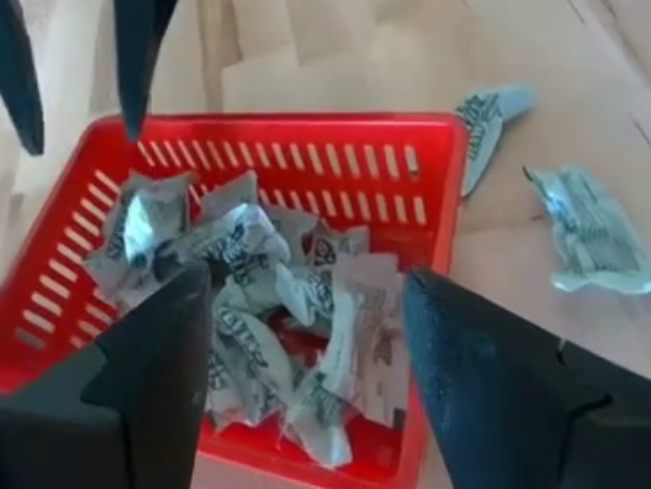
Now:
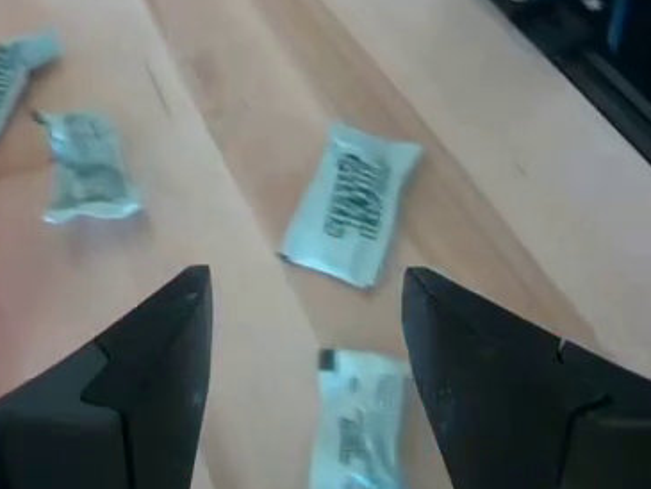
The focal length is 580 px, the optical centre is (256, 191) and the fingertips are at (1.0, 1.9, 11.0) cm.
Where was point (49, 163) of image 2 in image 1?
[535, 221]
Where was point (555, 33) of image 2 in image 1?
out of view
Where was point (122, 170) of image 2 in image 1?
[631, 239]
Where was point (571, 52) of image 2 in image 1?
out of view
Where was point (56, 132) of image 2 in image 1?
[550, 192]
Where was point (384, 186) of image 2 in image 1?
out of view
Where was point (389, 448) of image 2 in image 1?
out of view
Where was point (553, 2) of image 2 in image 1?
out of view
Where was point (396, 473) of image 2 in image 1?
out of view
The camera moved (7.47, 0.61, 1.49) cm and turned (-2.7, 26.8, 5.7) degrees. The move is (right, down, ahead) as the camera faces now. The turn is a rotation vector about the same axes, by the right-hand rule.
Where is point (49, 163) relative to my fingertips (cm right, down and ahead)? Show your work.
In image 1: (535, 221)
Lens distortion: small
Corrected for the turn = (535, 221) rotated by (2.7, -26.8, -5.7) degrees = (245, 179)
Parallax in x = 245 - 49 = 196 px
Pixels from centre = 245 - 256 = -11 px
Depth = (focal length * move right - pixels from centre * move ahead) / parallax = (580 * 7.47 - (-11) * 1.49) / 196 = (4332.6 - (-16.39)) / 196 = 4348.99 / 196 = 22.2 cm
Right of the camera = (x - centre x) * depth / focal length = (49 - 256) * 22.2 / 580 = -7.9 cm
Down from the camera = (y - centre y) * depth / focal length = (163 - 191) * 22.2 / 580 = -1.1 cm
Offset = (right, down, depth) - fingertips = (-7.9, -1.1, 22.2) - (1.0, 1.9, 11.0) = (-8.9, -3.0, 11.2) cm
Between the fingers? no
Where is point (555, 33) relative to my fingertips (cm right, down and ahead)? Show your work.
In image 1: out of view, so can't triangulate
Depth ≈ 24.1 cm
Right of the camera = (x - centre x) * depth / focal length = (555 - 256) * 24.1 / 580 = 12.4 cm
Down from the camera = (y - centre y) * depth / focal length = (33 - 191) * 24.1 / 580 = -6.6 cm
Offset = (right, down, depth) - fingertips = (12.4, -6.6, 24.1) - (1.0, 1.9, 11.0) = (11.4, -8.5, 13.1) cm
Between the fingers? no
